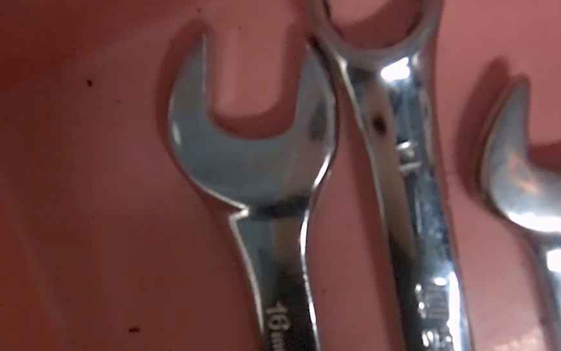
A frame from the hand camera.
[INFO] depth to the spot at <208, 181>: 0.09m
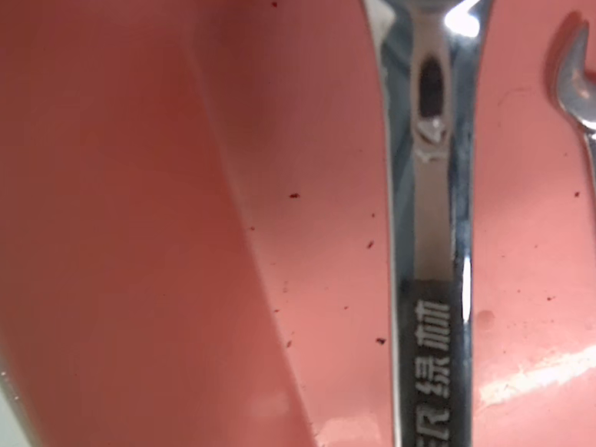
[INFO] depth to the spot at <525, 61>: 0.14m
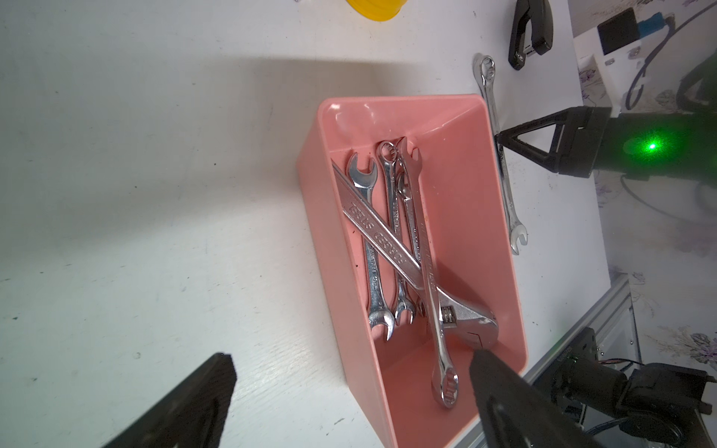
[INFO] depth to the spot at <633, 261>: 0.57m
